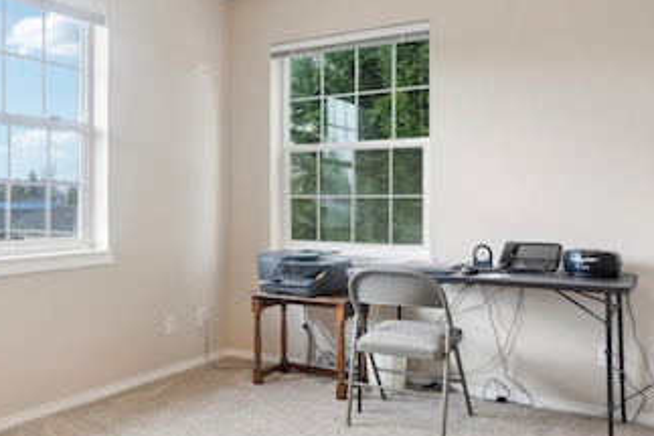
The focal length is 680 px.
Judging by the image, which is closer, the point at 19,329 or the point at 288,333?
the point at 19,329

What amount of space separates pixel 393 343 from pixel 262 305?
1.13 metres

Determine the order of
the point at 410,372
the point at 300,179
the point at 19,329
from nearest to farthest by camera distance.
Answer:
the point at 19,329, the point at 410,372, the point at 300,179

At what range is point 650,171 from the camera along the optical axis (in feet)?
11.9

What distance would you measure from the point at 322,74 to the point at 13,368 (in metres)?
2.71

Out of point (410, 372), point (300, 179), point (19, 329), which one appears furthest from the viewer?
point (300, 179)

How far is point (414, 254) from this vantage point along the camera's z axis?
427 centimetres

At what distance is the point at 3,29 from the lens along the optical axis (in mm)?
3210

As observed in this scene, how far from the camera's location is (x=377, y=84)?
4448 millimetres

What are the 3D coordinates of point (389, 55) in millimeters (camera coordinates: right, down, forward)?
(381, -1031, 4390)

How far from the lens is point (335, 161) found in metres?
4.60

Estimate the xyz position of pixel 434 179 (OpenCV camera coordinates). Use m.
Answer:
(0.62, -0.23, 4.15)

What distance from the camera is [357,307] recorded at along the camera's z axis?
11.8ft

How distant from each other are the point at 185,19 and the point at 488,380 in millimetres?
2902

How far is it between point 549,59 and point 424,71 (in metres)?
0.75

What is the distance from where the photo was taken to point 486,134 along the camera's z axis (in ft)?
13.2

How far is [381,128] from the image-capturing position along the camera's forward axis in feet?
14.6

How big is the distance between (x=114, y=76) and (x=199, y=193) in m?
1.05

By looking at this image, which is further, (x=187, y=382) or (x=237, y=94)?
(x=237, y=94)

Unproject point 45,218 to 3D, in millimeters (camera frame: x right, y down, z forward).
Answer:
(-1522, 0, 3479)

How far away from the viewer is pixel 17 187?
10.8ft

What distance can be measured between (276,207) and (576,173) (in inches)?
75.6

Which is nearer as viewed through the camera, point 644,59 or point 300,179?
point 644,59
